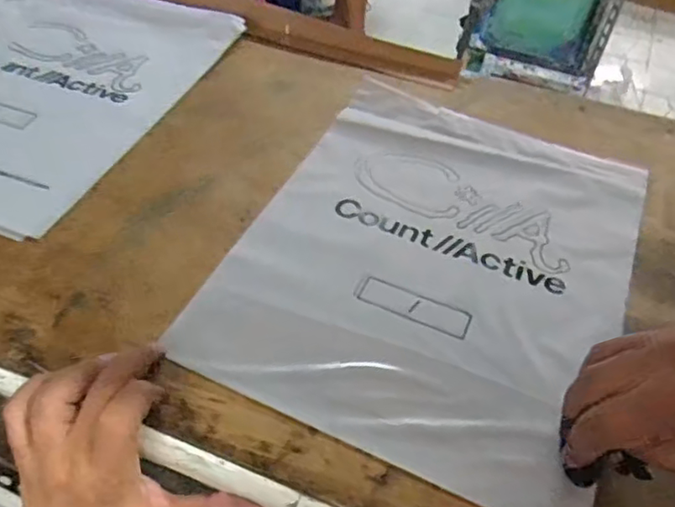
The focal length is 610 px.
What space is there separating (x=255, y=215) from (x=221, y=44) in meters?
0.255

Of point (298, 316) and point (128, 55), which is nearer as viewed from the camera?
point (298, 316)

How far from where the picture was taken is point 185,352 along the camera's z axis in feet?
1.196

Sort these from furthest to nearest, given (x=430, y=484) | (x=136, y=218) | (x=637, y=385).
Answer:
(x=136, y=218), (x=430, y=484), (x=637, y=385)

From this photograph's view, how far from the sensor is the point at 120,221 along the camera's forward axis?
1.468ft

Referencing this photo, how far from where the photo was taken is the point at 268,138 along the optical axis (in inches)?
20.60

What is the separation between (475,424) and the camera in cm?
35.8

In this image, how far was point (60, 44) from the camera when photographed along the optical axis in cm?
61.0

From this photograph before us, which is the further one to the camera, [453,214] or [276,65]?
[276,65]

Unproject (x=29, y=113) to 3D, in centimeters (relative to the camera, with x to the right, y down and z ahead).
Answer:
(-27.2, -12.3, 52.7)

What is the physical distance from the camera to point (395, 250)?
1.481 feet

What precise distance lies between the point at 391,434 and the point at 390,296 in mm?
102

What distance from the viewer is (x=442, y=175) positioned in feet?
1.691

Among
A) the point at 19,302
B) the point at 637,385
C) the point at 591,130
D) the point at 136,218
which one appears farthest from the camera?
the point at 591,130

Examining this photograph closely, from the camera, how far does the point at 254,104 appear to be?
550mm

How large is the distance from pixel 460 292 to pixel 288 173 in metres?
0.174

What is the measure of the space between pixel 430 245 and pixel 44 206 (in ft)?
0.956

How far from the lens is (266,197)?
479mm

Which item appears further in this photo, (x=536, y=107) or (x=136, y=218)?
(x=536, y=107)

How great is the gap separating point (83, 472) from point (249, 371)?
0.108 metres

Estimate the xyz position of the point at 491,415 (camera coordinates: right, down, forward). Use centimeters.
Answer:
(9.1, 9.6, 36.1)

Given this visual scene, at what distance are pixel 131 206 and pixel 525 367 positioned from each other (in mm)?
306

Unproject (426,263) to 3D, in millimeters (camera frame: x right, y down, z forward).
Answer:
(64, 8, 444)
